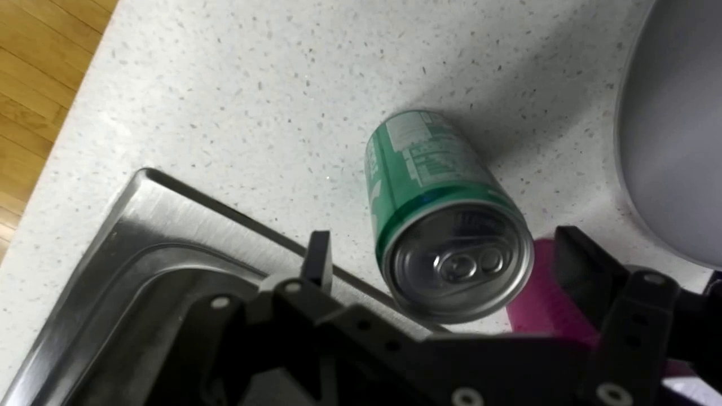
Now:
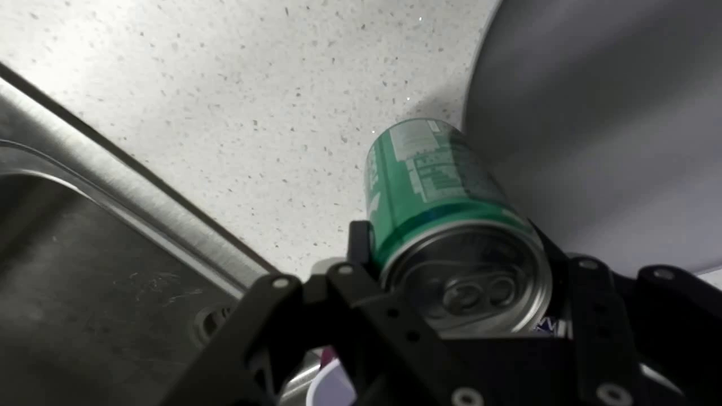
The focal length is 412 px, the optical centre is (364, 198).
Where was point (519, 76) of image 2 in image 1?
[661, 79]
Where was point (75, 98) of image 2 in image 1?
[226, 192]
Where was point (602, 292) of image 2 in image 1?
on the gripper
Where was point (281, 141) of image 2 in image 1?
hidden
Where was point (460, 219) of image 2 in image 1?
moved
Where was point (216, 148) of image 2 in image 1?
[358, 210]
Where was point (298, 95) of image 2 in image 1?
hidden
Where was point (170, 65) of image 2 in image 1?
[311, 142]
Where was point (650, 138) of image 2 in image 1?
out of view
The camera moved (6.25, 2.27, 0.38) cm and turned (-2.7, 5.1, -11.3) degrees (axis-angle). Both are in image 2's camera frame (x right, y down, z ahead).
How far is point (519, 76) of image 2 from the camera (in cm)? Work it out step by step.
In image 1: (661, 79)
Lens distortion: small
With the camera's turn undone = (661, 79) rotated by (2.7, -5.1, 11.3) degrees = (630, 120)
Disparity in x = 630 - 519 = 111 px
Pixels from centre = 630 - 364 = 266 px
Depth = (focal length * move right - pixels from centre * move ahead) / disparity = (412 * 6.25 - 266 * 0.38) / 111 = (2575 - 101.08) / 111 = 2473.92 / 111 = 22.3 cm
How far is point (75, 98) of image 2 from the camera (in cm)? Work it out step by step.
In image 1: (226, 192)
Lens distortion: small
With the camera's turn undone = (226, 192) rotated by (2.7, -5.1, 11.3) degrees = (190, 140)
Disparity in x = 190 - 75 = 115 px
Pixels from centre = 190 - 364 = -174 px
Depth = (focal length * move right - pixels from centre * move ahead) / disparity = (412 * 6.25 - (-174) * 0.38) / 115 = (2575 - (-66.12)) / 115 = 2641.12 / 115 = 23.0 cm
